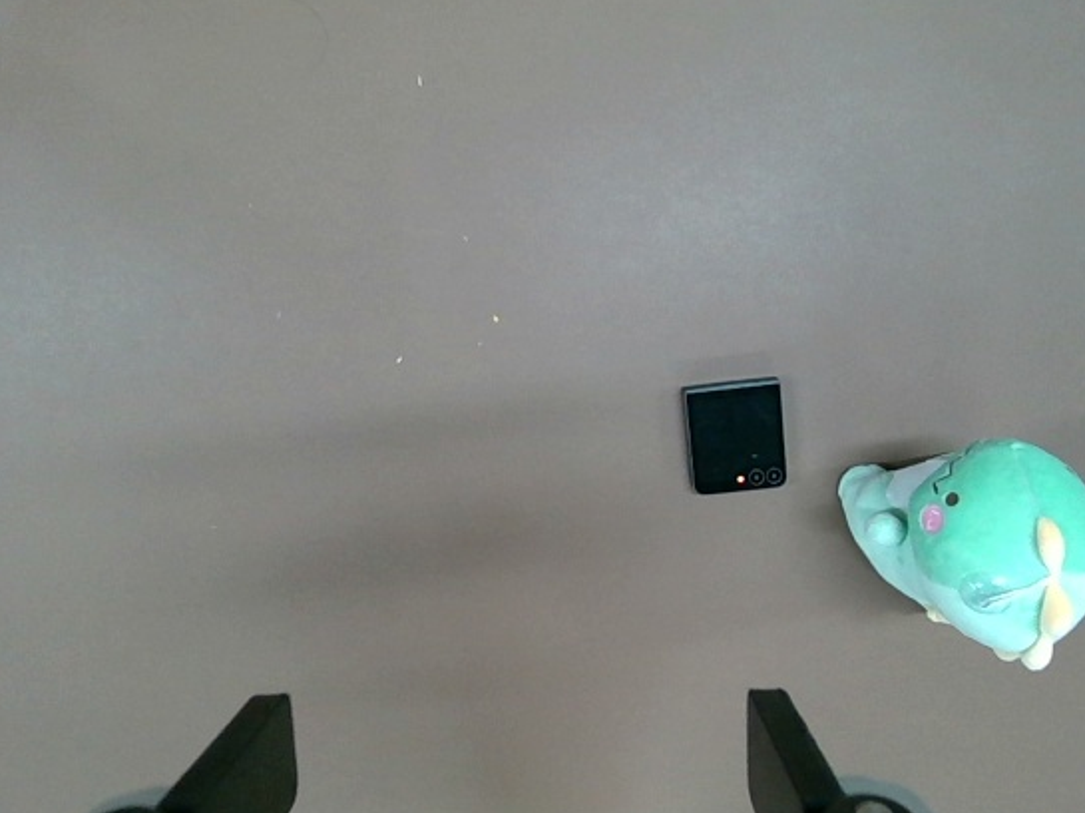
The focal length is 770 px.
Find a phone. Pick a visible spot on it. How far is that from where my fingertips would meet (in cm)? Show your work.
Where the fingertips would meet: pixel (521, 706), depth ≈ 16.4 cm
Phone: pixel (733, 417), depth ≈ 58.5 cm
Ahead = object depth − fingertip depth = 58.5 − 16.4 = 42.1 cm
Right of the fingertips ≈ 13.3 cm
Down from the fingertips ≈ -6.6 cm
Straight-line distance = √(ahead² + right² + down²) = √(42.1² + 13.3² + (-6.6)²) = 44.6 cm
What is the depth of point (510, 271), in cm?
58.3
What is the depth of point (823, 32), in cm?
54.4
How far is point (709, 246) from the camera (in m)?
0.57
